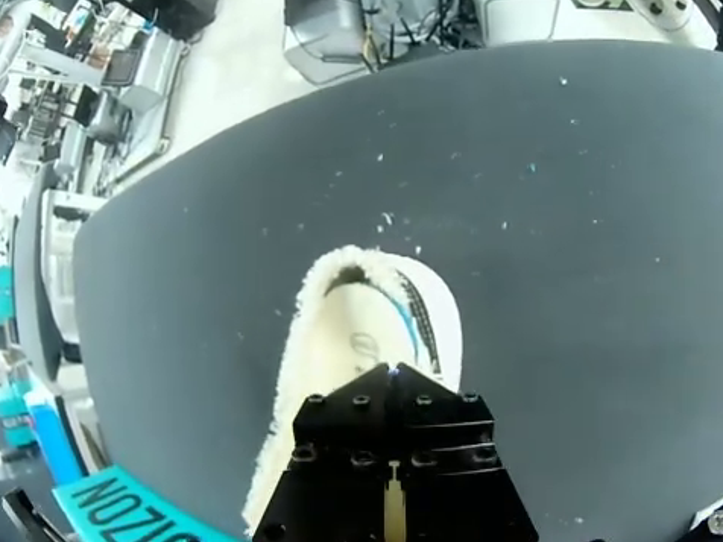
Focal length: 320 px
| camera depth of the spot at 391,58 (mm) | 814 |
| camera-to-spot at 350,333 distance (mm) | 134 |
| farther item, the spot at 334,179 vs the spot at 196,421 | spot at 196,421 |
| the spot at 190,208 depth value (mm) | 246 |
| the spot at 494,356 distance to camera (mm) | 158 |
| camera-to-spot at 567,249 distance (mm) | 144 |
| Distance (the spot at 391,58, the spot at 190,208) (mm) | 849 |
